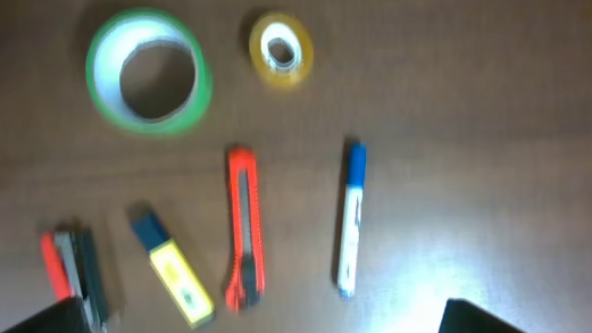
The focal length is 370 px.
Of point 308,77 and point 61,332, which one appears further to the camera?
point 308,77

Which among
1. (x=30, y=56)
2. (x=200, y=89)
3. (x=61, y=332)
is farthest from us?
(x=30, y=56)

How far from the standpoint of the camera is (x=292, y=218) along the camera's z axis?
34.2cm

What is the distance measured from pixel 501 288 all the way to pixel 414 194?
129 millimetres

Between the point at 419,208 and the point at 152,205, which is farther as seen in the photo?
the point at 419,208

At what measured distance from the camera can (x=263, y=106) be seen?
332 mm

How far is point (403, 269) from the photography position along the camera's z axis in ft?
1.171

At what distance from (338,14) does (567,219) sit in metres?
0.292

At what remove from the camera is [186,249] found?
13.16 inches

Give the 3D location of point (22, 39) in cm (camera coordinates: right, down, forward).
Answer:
(-24.0, -11.2, 30.7)

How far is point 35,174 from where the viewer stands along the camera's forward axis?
12.44 inches

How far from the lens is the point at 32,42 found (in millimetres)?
308

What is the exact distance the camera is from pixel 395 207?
0.351m

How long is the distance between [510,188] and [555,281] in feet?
0.345

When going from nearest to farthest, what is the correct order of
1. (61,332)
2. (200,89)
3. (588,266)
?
1. (61,332)
2. (200,89)
3. (588,266)

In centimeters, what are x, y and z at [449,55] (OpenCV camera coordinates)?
(13.7, -10.0, 34.6)

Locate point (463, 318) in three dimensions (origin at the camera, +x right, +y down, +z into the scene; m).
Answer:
(0.039, 0.035, 0.087)

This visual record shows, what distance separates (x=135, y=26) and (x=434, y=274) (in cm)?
34.3

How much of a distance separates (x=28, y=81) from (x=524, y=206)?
0.470 metres

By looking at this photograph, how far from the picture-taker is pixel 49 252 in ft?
1.005

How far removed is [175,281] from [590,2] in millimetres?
448

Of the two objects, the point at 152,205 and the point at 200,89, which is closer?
the point at 200,89

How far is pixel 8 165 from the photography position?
1.027ft
